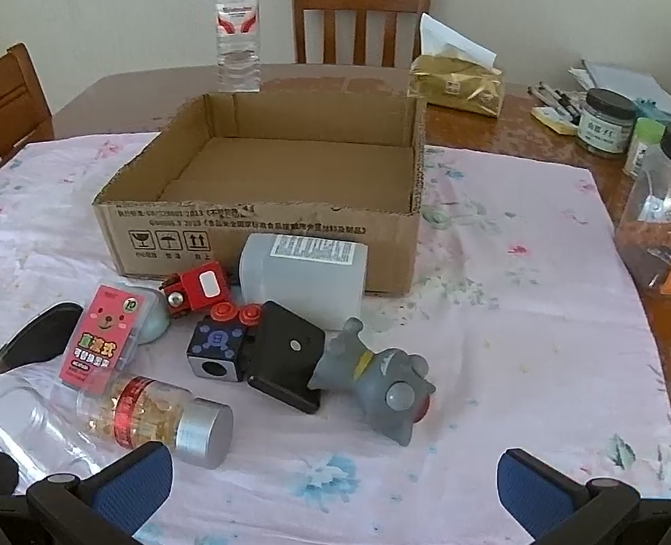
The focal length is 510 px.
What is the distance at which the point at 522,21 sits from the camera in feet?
4.192

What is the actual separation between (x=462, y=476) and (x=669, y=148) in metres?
0.314

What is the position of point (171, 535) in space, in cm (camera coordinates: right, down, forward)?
(-9.4, 14.6, 24.7)

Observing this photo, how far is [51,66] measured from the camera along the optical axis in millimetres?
1489

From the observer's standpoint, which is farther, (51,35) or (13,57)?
(51,35)

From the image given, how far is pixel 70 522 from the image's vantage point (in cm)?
6.6

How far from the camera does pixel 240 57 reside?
66.9cm

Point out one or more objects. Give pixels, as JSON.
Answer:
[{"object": "empty box", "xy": [279, 193]}]

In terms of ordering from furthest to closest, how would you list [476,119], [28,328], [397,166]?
[476,119] → [397,166] → [28,328]

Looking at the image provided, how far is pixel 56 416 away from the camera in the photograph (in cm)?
29.4

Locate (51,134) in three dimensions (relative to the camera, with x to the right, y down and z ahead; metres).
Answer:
(-0.434, -0.225, 0.672)

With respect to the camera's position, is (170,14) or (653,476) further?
(170,14)

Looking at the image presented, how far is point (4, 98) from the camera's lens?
66.6 cm

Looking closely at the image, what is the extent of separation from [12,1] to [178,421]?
1809 millimetres

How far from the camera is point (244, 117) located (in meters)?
0.561

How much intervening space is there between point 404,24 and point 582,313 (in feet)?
3.842

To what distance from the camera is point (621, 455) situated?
28.1 centimetres

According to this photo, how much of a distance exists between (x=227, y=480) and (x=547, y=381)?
0.740 feet
